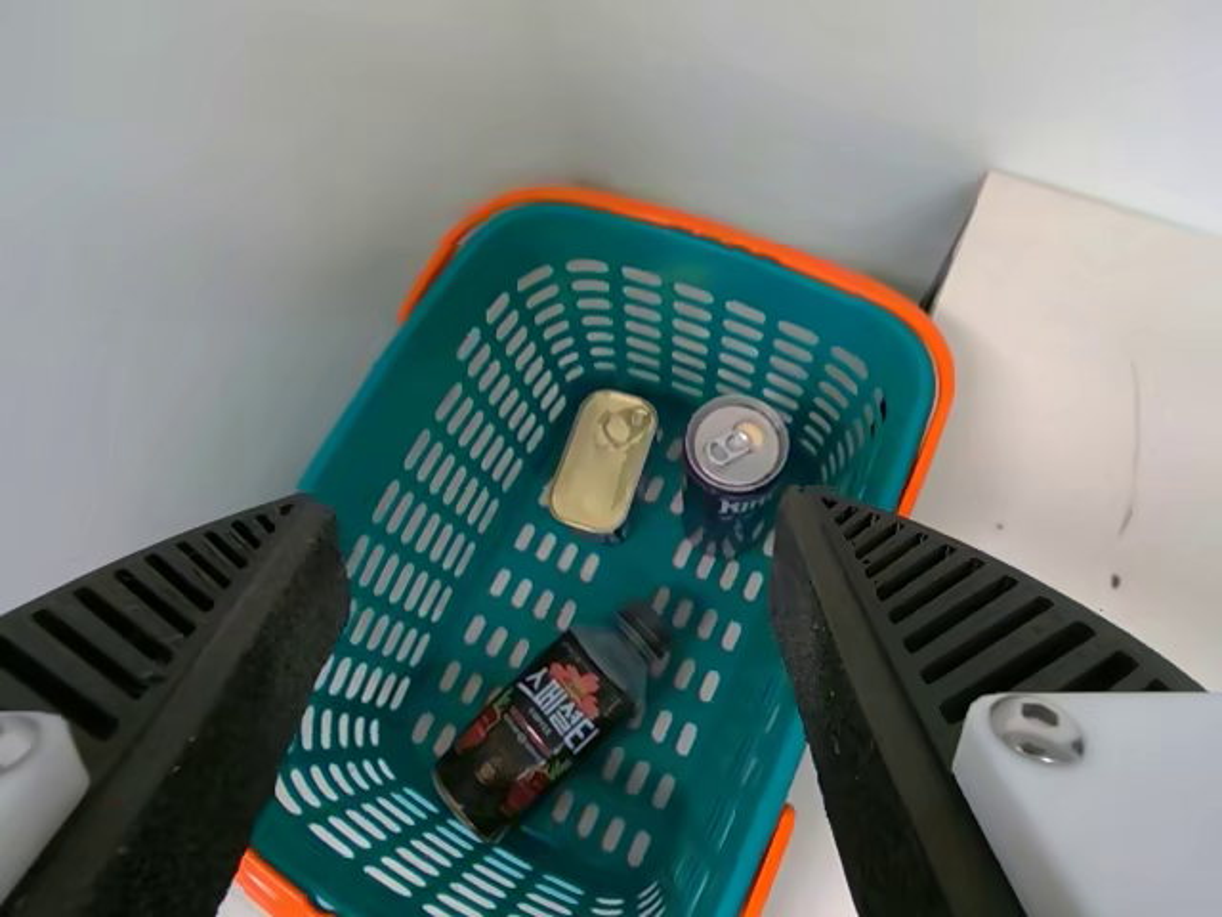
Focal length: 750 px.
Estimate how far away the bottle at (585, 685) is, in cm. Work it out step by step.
True size: about 16.4 cm
Edge pixels: (450, 808), (660, 618)
Size in pixels = sqrt((660 - 450)^2 + (808 - 618)^2) = 283 px
Distance = focal length * true size / size in pixels = 750 * 16.4 / 283 = 43.5 cm
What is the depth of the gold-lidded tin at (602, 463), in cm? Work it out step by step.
True size: about 10.2 cm
Edge pixels: (582, 530), (624, 393)
Size in pixels = sqrt((624 - 582)^2 + (530 - 393)^2) = 143 px
Distance = focal length * true size / size in pixels = 750 * 10.2 / 143 = 53.5 cm
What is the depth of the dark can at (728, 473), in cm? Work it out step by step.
True size: about 5.0 cm
Edge pixels: (684, 464), (777, 485)
Size in pixels = sqrt((777 - 684)^2 + (485 - 464)^2) = 95 px
Distance = focal length * true size / size in pixels = 750 * 5.0 / 95 = 39.5 cm
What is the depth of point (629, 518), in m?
0.515
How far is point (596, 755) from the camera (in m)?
0.488
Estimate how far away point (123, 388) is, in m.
0.371
